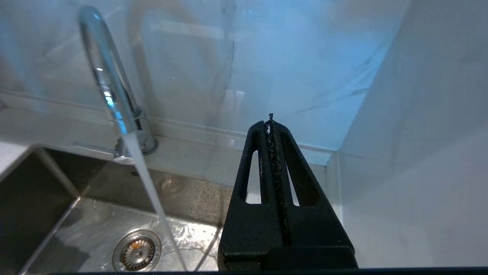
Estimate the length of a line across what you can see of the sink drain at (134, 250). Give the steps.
True size ≈ 11.1 cm
Opposite edges: (114, 250), (160, 250)
Apparent size = 160 - 114 = 46 px
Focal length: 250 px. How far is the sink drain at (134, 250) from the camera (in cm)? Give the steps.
Distance from the camera = focal length * true size / apparent size = 250 * 11.1 / 46 = 60.3 cm
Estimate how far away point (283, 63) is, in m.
0.387
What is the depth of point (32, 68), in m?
0.545
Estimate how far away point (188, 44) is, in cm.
40.4
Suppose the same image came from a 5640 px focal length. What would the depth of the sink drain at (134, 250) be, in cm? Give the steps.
Distance from the camera = focal length * true size / apparent size = 5640 * 11.1 / 46 = 1361.0 cm
